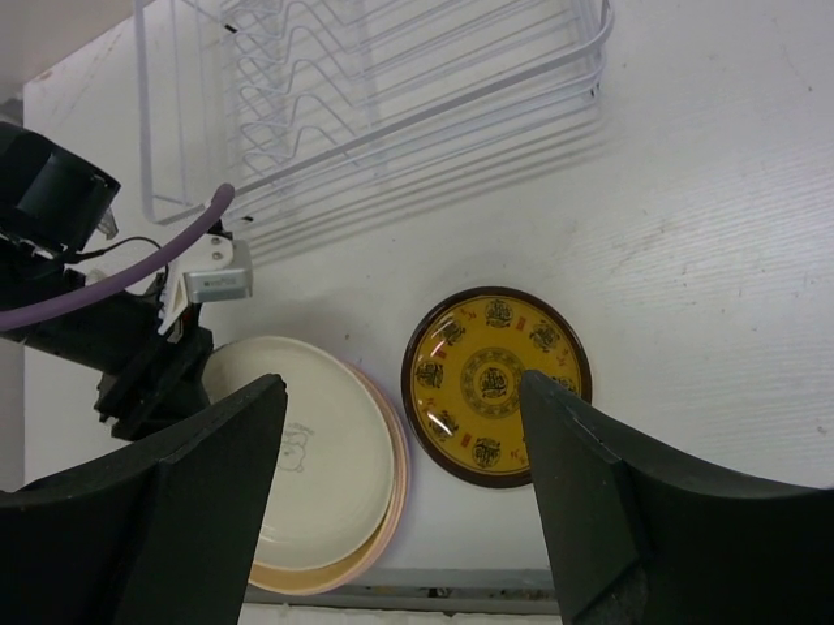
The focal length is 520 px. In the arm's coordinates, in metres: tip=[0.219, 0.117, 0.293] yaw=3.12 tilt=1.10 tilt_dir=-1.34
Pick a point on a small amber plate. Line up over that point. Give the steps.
Small amber plate: pixel (497, 386)
Where the gripper would land: (572, 393)
Error right in the picture ≈ -0.053 m
Error up in the picture ≈ 0.007 m
Picture right, in the arm's axes = (cos(yaw), sin(yaw)) = (cos(3.12), sin(3.12)) = (-1.000, 0.022)
Picture up, in the arm's axes = (-sin(yaw), cos(yaw)) = (-0.022, -1.000)
Move = error right × picture right + error up × picture up = -0.053 × (-1.000, 0.022) + 0.007 × (-0.022, -1.000) = (0.053, -0.008) m
Target = tip + move = (0.219, 0.117) + (0.053, -0.008) = (0.272, 0.109) m
Distance to move = √(0.053² + (-0.008)²) = 0.054 m
Lined up before the move (within 0.02 m)? 0.054 ≥ 0.02, so no
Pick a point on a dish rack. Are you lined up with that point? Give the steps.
Dish rack: pixel (391, 117)
Where the gripper would land: (572, 393)
Error right in the picture ≈ -0.150 m
Error up in the picture ≈ 0.260 m
Picture right, in the arm's axes = (cos(yaw), sin(yaw)) = (cos(3.12), sin(3.12)) = (-1.000, 0.022)
Picture up, in the arm's axes = (-sin(yaw), cos(yaw)) = (-0.022, -1.000)
Move = error right × picture right + error up × picture up = -0.150 × (-1.000, 0.022) + 0.260 × (-0.022, -1.000) = (0.144, -0.263) m
Target = tip + move = (0.219, 0.117) + (0.144, -0.263) = (0.363, -0.146) m
Distance to move = √(0.144² + (-0.263)²) = 0.300 m
Lined up (within 0.02 m)? 0.300 ≥ 0.02, so no
